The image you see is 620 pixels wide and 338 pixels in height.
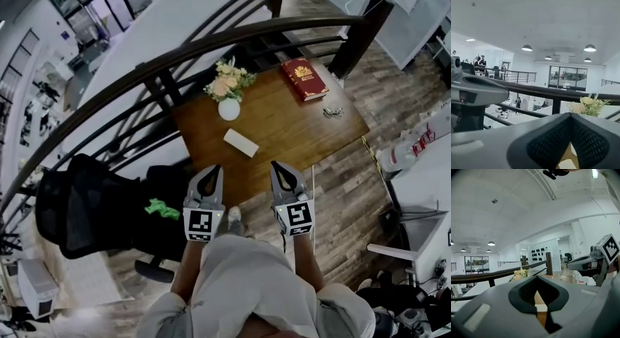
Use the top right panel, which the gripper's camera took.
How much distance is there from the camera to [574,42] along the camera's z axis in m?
4.686

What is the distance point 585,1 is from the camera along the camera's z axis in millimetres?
2047

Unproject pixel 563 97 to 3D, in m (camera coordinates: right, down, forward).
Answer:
(0.199, 0.103, 0.718)

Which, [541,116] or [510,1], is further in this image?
[510,1]

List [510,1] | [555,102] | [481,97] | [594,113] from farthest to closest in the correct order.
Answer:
[510,1] > [555,102] > [594,113] > [481,97]

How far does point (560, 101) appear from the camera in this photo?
0.745 m

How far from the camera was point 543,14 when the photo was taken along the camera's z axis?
3.186 m

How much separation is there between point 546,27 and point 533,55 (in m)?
2.596

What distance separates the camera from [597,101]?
388 millimetres

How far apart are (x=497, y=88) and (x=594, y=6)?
3624 mm

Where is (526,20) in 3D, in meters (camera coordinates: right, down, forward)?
(-0.547, -2.610, 3.748)

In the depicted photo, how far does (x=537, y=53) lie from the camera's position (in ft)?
20.715

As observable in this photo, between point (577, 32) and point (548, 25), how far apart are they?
4.496ft

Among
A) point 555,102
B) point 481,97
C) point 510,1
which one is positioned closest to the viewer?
point 481,97

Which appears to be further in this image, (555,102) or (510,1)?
(510,1)

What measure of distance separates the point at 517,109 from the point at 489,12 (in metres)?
4.374

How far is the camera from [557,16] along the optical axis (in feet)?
10.242

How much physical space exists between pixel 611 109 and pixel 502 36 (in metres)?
5.686

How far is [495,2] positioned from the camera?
9.686 feet

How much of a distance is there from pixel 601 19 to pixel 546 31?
2.536 meters

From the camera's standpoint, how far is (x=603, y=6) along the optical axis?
1.991m

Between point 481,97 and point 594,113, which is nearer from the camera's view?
point 481,97

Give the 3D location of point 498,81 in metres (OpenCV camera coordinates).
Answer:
(-0.360, -0.022, 1.005)
